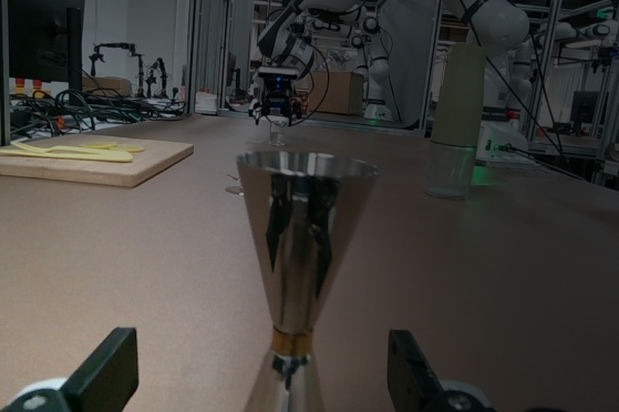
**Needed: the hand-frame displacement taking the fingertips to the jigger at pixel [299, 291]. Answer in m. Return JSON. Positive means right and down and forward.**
{"right_m": 0.013, "down_m": -0.027, "forward_m": -0.023}

